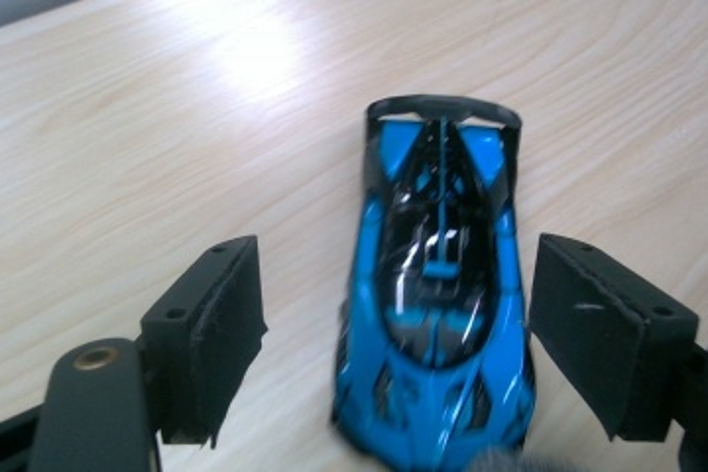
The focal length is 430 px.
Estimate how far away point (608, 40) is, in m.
0.26
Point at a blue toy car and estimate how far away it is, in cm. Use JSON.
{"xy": [435, 380], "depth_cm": 14.0}
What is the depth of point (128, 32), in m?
0.27
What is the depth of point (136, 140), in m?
0.23
